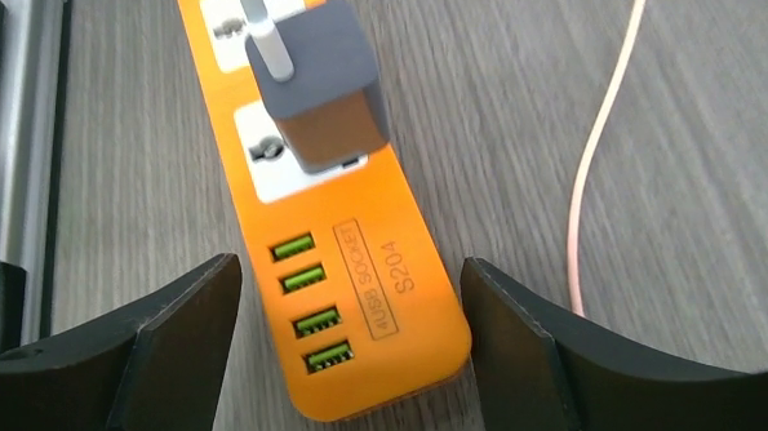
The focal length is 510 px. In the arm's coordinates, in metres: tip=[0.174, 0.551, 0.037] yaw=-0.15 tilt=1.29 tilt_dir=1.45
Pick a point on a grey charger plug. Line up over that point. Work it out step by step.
Grey charger plug: at (327, 110)
Going straight down, the gripper lands at: (347, 270)
Offset right in the image ≈ 0.001 m
Offset up in the image ≈ 0.024 m
Image right, in the arm's axes = (cos(yaw), sin(yaw)) = (cos(-0.15), sin(-0.15)) = (0.989, -0.149)
Image up, in the arm's axes = (-sin(yaw), cos(yaw)) = (0.149, 0.989)
Move = offset right × image right + offset up × image up = 0.001 × (0.989, -0.149) + 0.024 × (0.149, 0.989) = (0.005, 0.024) m
New position = tip + move = (0.174, 0.551) + (0.005, 0.024) = (0.179, 0.575) m
Length of the move = √(0.005² + 0.024²) = 0.025 m
Already lined up (within 0.02 m)? 0.025 ≥ 0.02, so no
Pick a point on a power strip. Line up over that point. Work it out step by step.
Power strip: at (368, 325)
Going straight down, the gripper lands at: (347, 270)
Offset right in the image ≈ 0.008 m
Offset up in the image ≈ -0.019 m
Image right, in the arm's axes = (cos(yaw), sin(yaw)) = (cos(-0.15), sin(-0.15)) = (0.989, -0.149)
Image up, in the arm's axes = (-sin(yaw), cos(yaw)) = (0.149, 0.989)
Move = offset right × image right + offset up × image up = 0.008 × (0.989, -0.149) + (-0.019) × (0.149, 0.989) = (0.005, -0.020) m
New position = tip + move = (0.174, 0.551) + (0.005, -0.020) = (0.179, 0.531) m
Length of the move = √(0.005² + (-0.020)²) = 0.021 m
Already lined up (within 0.02 m)? 0.021 ≥ 0.02, so no
